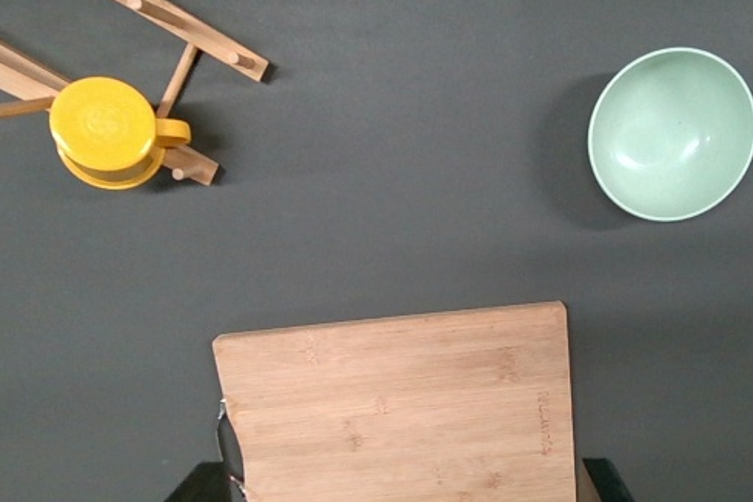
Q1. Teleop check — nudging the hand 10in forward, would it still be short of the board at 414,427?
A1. yes

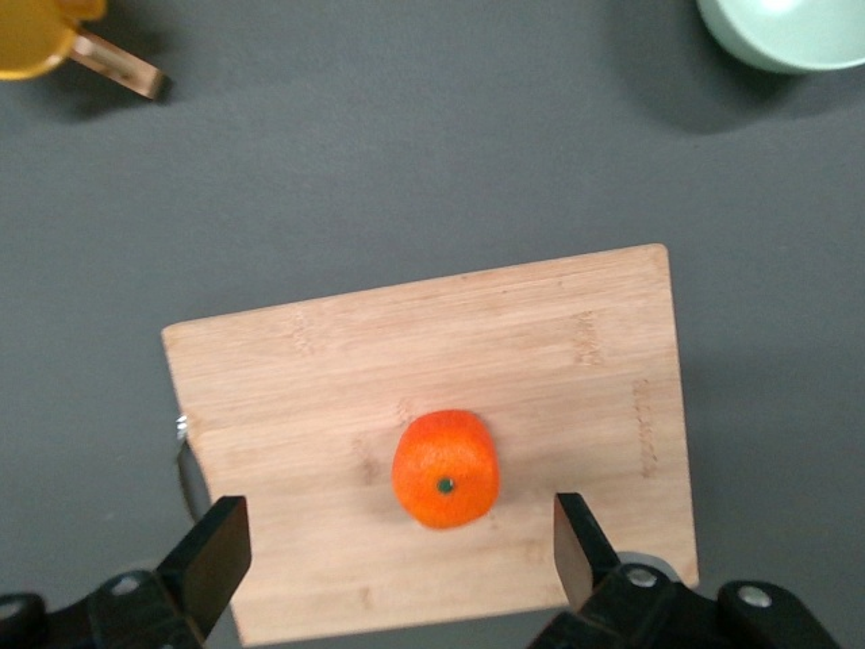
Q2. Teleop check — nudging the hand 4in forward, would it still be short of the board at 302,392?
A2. yes

